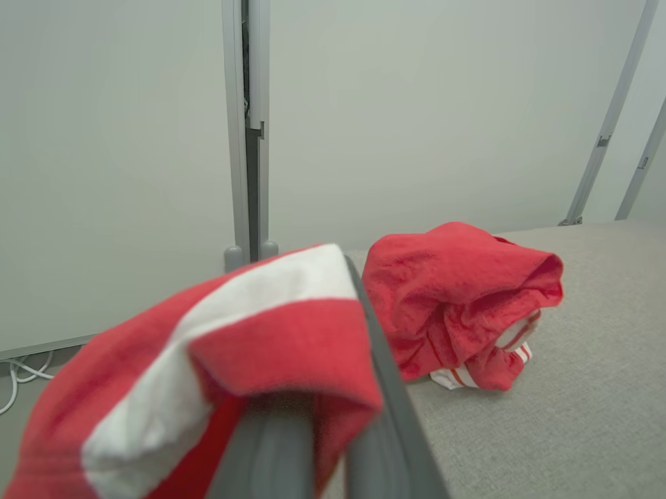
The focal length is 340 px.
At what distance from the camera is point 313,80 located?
2.128 feet

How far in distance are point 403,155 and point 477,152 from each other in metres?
0.237

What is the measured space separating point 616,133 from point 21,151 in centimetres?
153.3

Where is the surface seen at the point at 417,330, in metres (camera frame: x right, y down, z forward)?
(0.065, 0.062, 0.259)

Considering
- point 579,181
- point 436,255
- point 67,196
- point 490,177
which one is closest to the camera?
point 436,255

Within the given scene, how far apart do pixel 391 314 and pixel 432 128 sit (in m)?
0.663

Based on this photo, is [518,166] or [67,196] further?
[518,166]

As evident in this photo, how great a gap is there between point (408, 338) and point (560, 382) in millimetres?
136

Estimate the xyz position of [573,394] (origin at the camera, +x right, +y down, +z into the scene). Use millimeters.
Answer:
(193, 116, 265)

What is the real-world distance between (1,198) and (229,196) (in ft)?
1.210

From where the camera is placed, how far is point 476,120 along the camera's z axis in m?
0.846

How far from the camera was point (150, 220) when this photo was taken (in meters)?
0.648

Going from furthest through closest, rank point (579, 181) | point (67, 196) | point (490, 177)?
1. point (579, 181)
2. point (490, 177)
3. point (67, 196)

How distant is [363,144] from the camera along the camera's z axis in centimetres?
75.5

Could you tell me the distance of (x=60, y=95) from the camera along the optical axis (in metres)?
0.507

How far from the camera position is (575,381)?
27.5 cm

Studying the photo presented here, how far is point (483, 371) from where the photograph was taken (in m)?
0.254

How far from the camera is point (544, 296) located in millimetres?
230

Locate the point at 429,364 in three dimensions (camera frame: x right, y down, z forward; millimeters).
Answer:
(78, 93, 273)

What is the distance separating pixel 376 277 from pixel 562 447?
17.7 cm

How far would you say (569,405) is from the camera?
0.840 ft

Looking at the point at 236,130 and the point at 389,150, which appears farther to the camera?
the point at 389,150
